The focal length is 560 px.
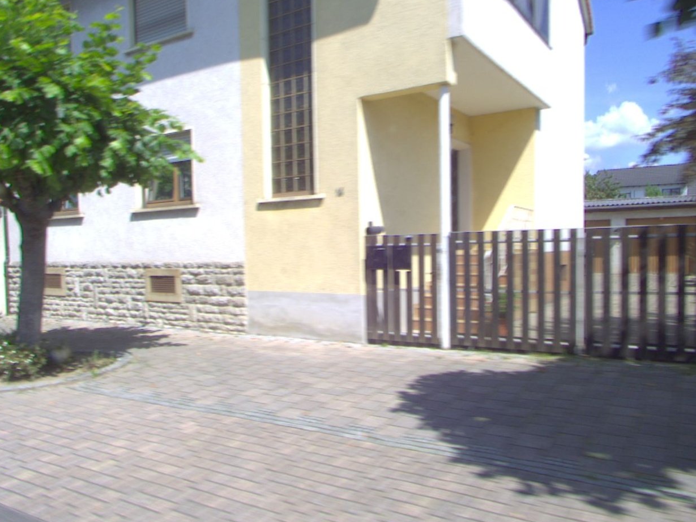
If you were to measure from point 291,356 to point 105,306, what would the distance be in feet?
19.8

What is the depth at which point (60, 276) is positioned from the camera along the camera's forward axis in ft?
42.8

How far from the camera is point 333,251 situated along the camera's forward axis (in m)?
8.65

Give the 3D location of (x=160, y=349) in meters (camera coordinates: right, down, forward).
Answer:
(-2.94, 1.32, 8.65)

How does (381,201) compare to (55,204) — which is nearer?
(55,204)

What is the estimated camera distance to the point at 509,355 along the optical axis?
7.32 meters

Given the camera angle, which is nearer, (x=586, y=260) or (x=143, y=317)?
(x=586, y=260)

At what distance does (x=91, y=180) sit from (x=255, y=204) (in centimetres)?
307

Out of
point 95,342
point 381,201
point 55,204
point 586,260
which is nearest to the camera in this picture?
point 586,260

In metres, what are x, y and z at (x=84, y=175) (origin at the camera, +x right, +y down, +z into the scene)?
(-3.54, -1.10, 7.43)

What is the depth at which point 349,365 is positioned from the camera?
6.97m

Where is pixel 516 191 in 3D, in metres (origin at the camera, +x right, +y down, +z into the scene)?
(3.49, -1.38, 11.62)

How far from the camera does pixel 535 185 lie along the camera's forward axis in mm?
11426

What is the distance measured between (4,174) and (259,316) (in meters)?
4.24

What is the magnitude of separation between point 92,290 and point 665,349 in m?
10.7

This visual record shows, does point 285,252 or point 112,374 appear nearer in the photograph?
point 112,374

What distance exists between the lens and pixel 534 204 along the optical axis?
11.5m

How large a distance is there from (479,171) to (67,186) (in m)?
8.09

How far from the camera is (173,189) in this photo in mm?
11328

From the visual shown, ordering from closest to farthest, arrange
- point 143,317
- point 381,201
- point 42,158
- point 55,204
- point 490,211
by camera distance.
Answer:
point 42,158 → point 55,204 → point 381,201 → point 143,317 → point 490,211

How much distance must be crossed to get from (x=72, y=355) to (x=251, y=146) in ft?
13.9

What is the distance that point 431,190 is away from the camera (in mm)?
10433

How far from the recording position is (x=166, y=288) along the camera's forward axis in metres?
10.8
